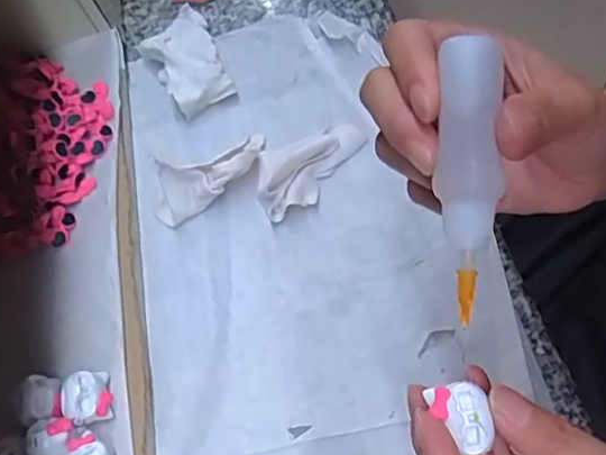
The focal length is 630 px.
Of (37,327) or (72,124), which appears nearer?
(37,327)

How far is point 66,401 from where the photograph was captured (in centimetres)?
32.0

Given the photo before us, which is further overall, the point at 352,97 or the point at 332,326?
the point at 352,97

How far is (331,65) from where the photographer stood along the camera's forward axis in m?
0.443

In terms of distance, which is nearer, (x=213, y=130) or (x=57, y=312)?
(x=57, y=312)

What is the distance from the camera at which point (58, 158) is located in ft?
1.348

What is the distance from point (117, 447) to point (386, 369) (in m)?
0.138

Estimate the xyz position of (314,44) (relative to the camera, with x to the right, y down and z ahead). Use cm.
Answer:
(0.9, -13.3, 46.0)

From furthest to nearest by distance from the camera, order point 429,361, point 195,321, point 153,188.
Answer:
point 153,188
point 195,321
point 429,361

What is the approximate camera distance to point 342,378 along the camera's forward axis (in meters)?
0.326

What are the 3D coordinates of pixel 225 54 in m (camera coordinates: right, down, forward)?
(-0.057, -0.127, 0.473)

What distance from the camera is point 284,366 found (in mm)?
337

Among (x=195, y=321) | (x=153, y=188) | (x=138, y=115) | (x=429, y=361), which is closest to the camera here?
(x=429, y=361)

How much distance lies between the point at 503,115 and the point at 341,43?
0.920 ft

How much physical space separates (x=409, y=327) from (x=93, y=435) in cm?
16.5

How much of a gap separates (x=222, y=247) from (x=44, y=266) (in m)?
0.105

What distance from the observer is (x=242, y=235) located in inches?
15.11

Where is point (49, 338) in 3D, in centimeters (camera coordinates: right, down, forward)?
(-14.5, 6.4, 37.7)

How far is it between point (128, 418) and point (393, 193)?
7.45 inches

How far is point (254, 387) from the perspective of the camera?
1.095 ft

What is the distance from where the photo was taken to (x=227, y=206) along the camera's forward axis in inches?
15.52

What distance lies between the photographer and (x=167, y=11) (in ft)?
1.693

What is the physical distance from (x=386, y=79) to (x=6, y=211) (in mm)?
277
